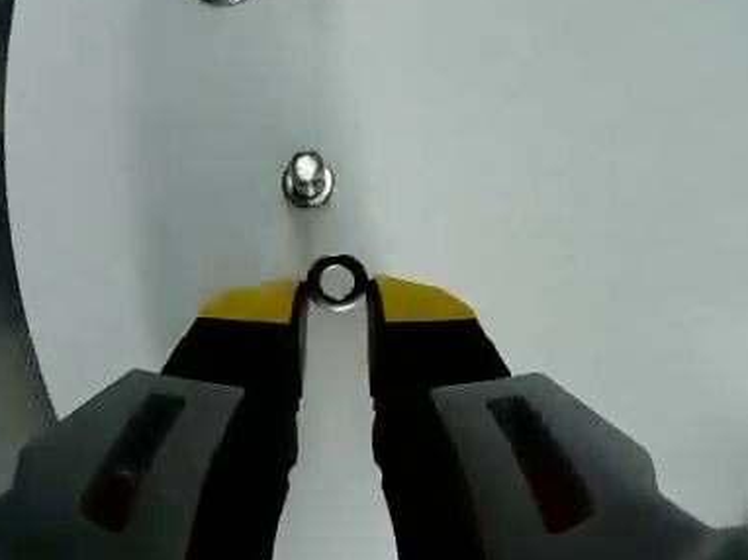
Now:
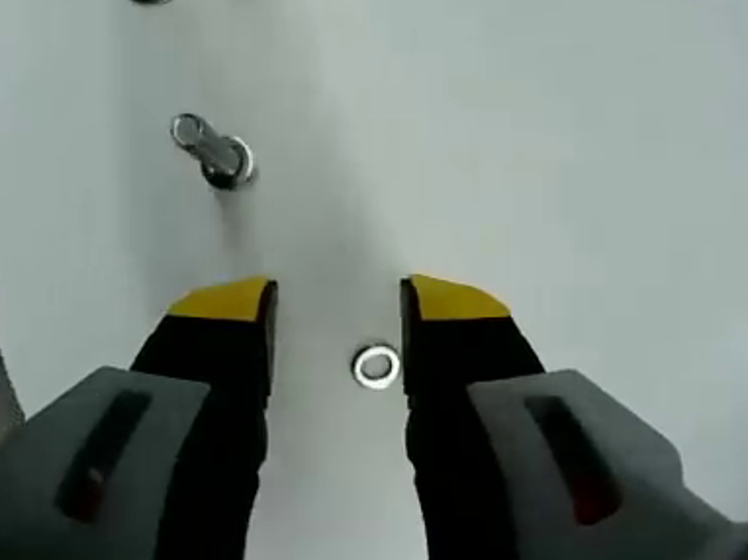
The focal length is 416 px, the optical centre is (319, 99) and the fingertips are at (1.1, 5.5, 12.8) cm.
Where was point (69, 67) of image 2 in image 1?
[124, 61]
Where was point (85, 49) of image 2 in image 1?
[142, 45]
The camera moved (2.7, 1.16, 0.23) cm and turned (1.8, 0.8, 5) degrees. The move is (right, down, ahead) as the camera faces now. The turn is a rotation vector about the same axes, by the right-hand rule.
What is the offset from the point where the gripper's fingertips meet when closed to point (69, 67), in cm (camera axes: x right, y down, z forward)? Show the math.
Same point in image 1: (124, 61)
Lens distortion: too large to triangulate
Estimated depth: about 17.3 cm
Right of the camera: about -12.0 cm
Down from the camera: about -1.5 cm
From the fingertips = (right, down, depth) - fingertips = (-12.0, -1.5, 17.3) - (1.1, 5.5, 12.8) = (-13.1, -7.0, 4.5) cm
Between the fingers? no
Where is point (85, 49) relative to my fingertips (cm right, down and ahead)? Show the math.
Same point in image 1: (142, 45)
Lens distortion: too large to triangulate
Estimated depth: about 17.6 cm
Right of the camera: about -11.3 cm
Down from the camera: about -2.4 cm
From the fingertips = (right, down, depth) - fingertips = (-11.3, -2.4, 17.6) - (1.1, 5.5, 12.8) = (-12.4, -7.9, 4.8) cm
Between the fingers? no
